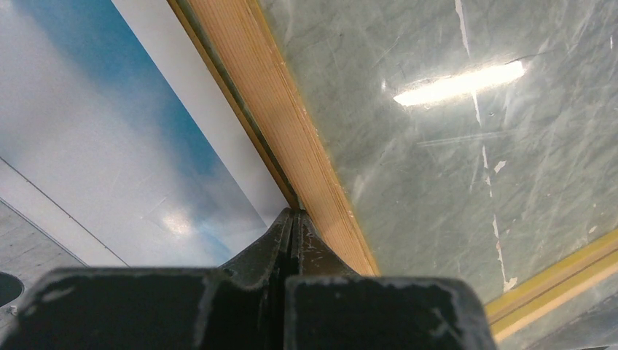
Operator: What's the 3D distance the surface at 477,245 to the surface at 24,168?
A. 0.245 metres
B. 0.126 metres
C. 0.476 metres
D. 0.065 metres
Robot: A.
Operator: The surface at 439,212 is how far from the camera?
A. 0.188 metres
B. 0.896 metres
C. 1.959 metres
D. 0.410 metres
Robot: A.
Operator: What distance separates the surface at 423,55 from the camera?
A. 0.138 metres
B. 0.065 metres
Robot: A.
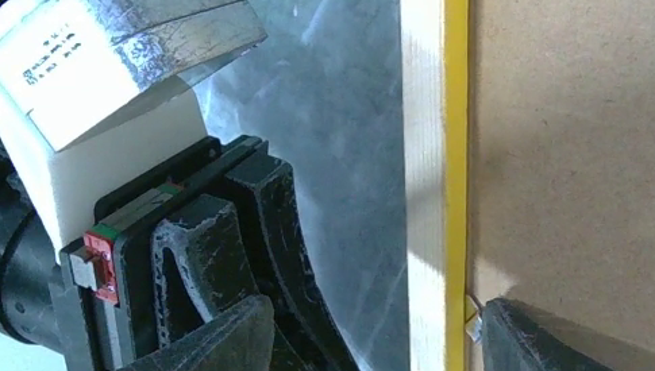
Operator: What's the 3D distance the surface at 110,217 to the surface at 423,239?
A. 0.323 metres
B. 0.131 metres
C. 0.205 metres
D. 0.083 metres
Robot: D.
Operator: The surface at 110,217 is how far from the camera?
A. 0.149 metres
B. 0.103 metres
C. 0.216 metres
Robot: A.
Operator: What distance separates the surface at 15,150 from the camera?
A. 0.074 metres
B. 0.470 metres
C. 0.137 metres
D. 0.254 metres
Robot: C.
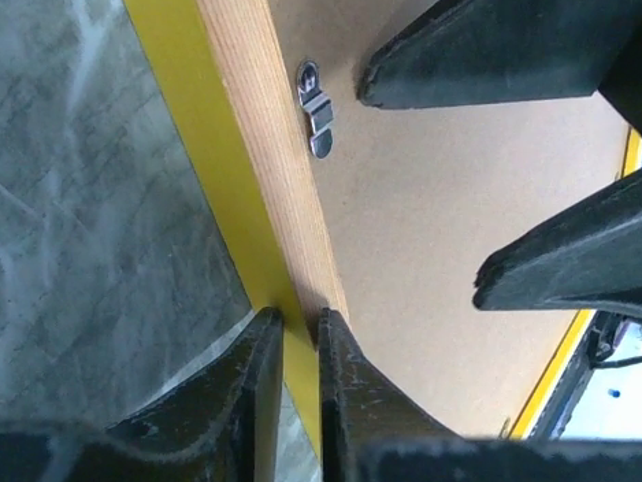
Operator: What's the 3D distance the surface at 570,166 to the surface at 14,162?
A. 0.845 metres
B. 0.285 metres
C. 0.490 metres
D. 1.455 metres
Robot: B.
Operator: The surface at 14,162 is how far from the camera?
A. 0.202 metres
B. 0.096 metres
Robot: B.
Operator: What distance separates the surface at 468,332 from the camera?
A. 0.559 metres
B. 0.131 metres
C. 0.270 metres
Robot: C.
